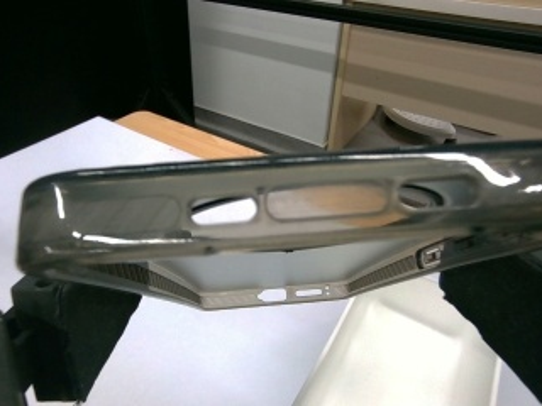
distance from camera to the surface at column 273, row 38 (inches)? 60.2
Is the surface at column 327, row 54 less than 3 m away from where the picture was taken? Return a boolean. true
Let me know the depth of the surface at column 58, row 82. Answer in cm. 118.3
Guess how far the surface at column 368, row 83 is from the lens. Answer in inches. 57.3
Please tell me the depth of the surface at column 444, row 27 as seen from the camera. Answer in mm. 892
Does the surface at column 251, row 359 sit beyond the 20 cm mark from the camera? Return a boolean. true
